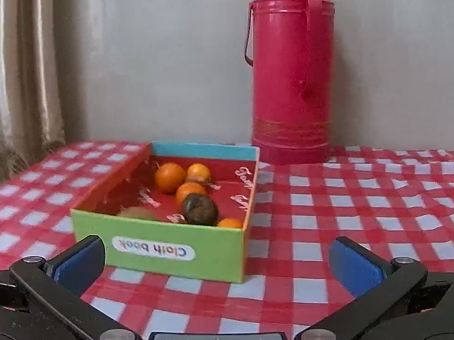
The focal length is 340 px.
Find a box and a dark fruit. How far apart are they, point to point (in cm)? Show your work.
Box: at (176, 248), depth ≈ 29.0 cm
Dark fruit: at (199, 209), depth ≈ 37.7 cm
Gap in the image plane ≈ 2.7 cm
Depth gap = 37.7 - 29.0 = 8.7 cm
Straight-line distance = √(gap in the image plane² + depth gap²) = √(2.7² + 8.7²) = 9.1 cm
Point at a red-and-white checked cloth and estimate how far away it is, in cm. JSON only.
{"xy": [423, 205], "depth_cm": 41.8}
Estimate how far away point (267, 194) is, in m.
0.476
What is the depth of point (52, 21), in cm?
68.4
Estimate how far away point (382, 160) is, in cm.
59.9
